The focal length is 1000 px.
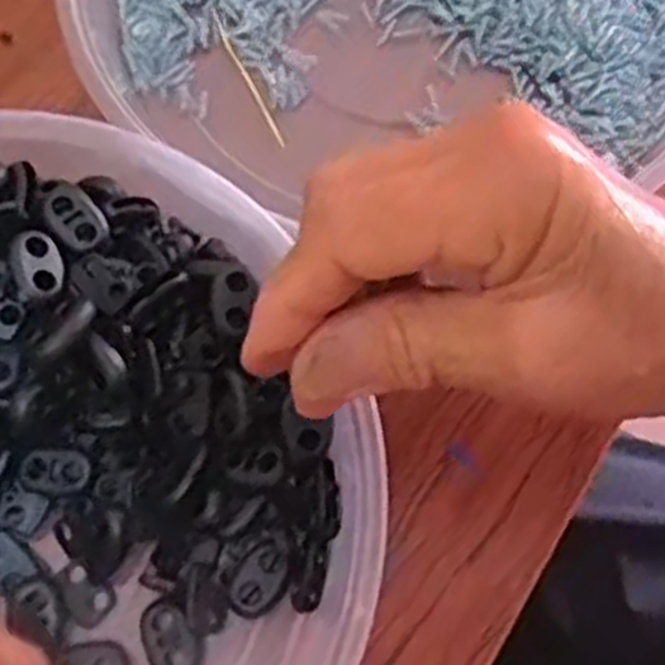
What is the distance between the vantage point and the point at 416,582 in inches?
11.72

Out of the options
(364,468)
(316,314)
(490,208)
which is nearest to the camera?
(490,208)

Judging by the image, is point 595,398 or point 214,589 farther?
point 214,589

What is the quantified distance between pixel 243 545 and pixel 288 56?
169mm

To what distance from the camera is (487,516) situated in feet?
0.994

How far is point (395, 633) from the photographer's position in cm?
29.0

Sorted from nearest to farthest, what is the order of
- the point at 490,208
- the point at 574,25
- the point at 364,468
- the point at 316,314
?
the point at 490,208, the point at 316,314, the point at 364,468, the point at 574,25

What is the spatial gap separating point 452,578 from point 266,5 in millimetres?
208

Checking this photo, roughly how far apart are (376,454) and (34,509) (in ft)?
0.330

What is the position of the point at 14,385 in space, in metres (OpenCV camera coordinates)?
(-0.086, 0.014, 0.284)

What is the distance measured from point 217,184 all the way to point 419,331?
3.96 inches

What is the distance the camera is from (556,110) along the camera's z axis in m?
0.342

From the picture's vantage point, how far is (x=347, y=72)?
0.353 metres

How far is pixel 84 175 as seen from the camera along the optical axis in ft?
1.030

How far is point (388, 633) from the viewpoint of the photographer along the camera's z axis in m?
0.292

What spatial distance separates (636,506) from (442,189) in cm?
22.9

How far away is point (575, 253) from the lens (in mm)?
200

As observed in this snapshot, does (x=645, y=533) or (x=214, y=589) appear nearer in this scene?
(x=214, y=589)

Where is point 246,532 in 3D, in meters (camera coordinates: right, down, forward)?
(-0.024, 0.057, 0.297)

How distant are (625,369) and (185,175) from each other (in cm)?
15.0

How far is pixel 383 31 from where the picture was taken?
0.357 metres

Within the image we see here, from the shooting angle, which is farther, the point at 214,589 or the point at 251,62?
the point at 251,62

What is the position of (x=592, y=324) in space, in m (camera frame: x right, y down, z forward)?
(0.054, -0.001, 0.204)
